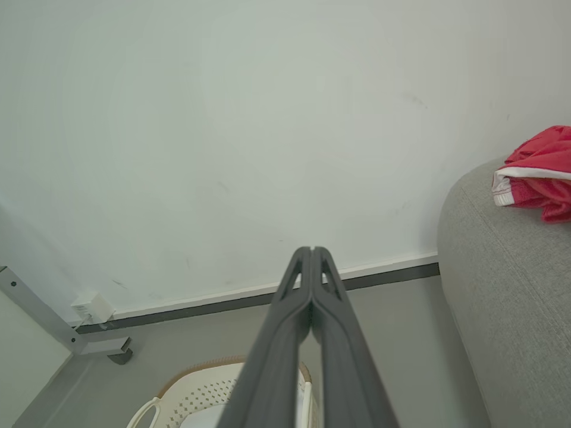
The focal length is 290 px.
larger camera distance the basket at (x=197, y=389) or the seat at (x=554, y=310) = The basket.
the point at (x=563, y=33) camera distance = 41.6 centimeters.
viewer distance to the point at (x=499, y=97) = 48.0 centimeters.
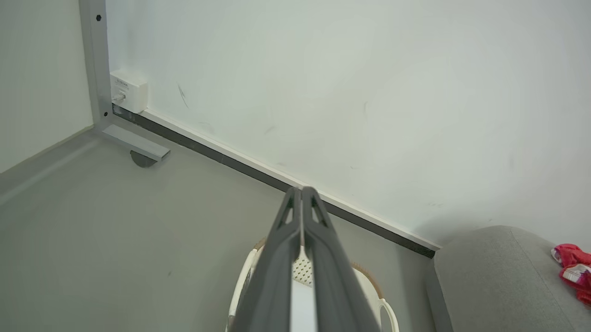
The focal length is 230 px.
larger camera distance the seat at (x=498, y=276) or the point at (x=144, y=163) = The point at (x=144, y=163).
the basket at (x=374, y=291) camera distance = 46.5 centimeters.
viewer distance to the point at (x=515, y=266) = 47.7 centimeters.
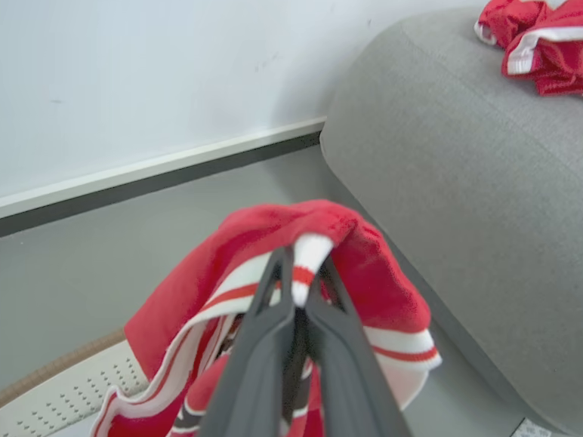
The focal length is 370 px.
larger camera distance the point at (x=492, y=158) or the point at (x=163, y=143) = The point at (x=163, y=143).
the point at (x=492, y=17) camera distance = 41.6 centimeters.
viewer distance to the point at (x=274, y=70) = 58.8 centimeters.
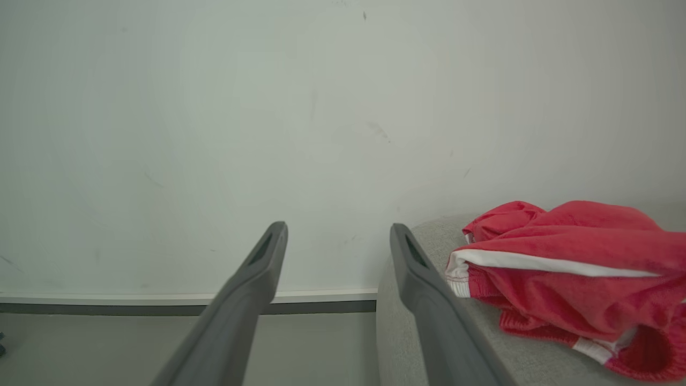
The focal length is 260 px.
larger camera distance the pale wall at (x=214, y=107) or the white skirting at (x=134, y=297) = The white skirting.
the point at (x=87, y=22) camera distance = 35.9 centimeters.
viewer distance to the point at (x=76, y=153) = 45.3 centimeters.
